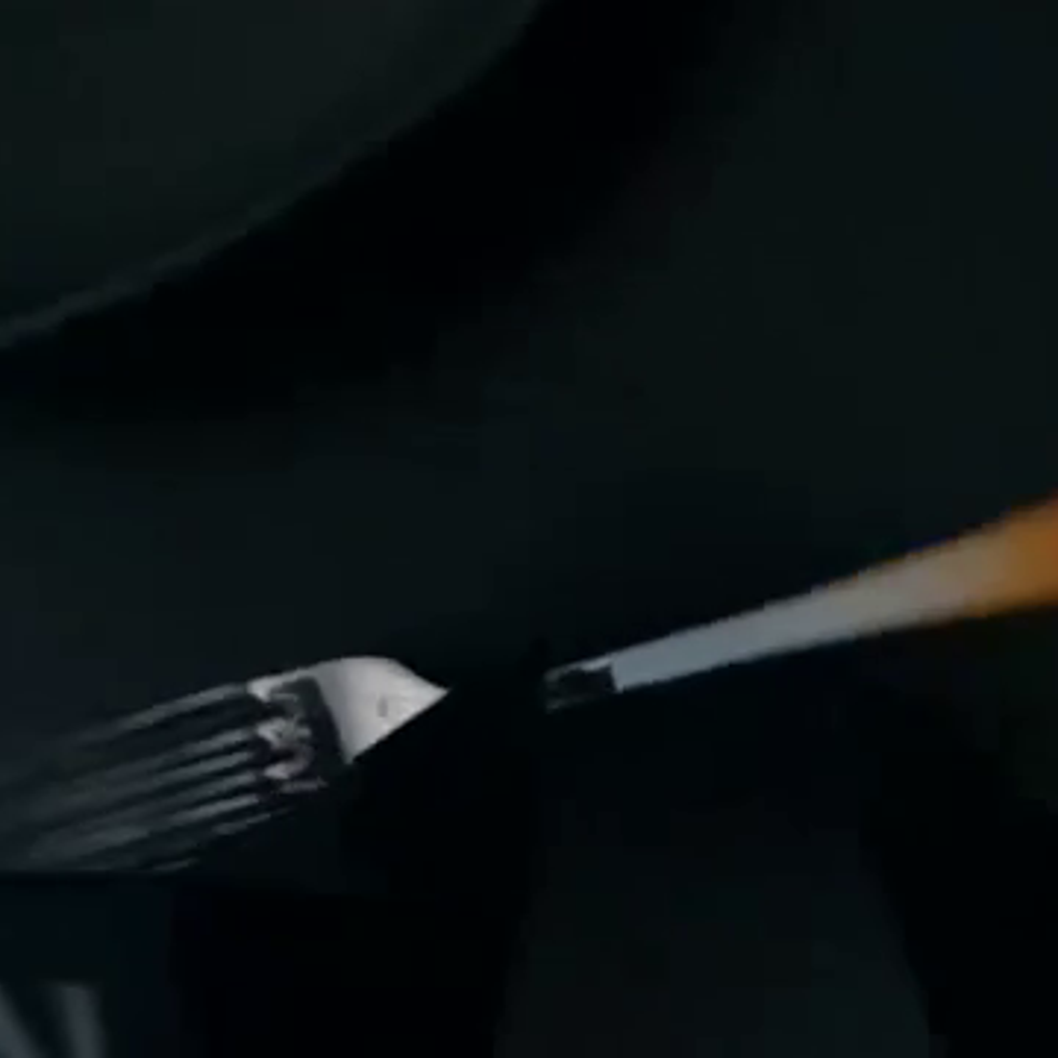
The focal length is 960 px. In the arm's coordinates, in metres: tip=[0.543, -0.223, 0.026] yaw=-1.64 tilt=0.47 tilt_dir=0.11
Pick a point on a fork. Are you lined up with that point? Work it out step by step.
Fork: pixel (859, 618)
Where the gripper would land: (719, 698)
Offset right in the picture ~ 0.017 m
Offset up in the picture ~ 0.010 m
Picture right, in the arm's axes = (cos(yaw), sin(yaw)) = (cos(-1.64), sin(-1.64)) = (-0.069, -0.998)
Picture up, in the arm's axes = (-sin(yaw), cos(yaw)) = (0.998, -0.069)
Move = offset right * picture right + offset up * picture up = 0.017 * (-0.069, -0.998) + 0.010 * (0.998, -0.069) = (0.009, -0.018) m
Goal = tip + move = (0.543, -0.223) + (0.009, -0.018) = (0.552, -0.241) m
Length of the move = sqrt(0.009**2 + (-0.018)**2) = 0.02012 m
Lined up (within 0.02 m)? 0.02012 >= 0.02, so no
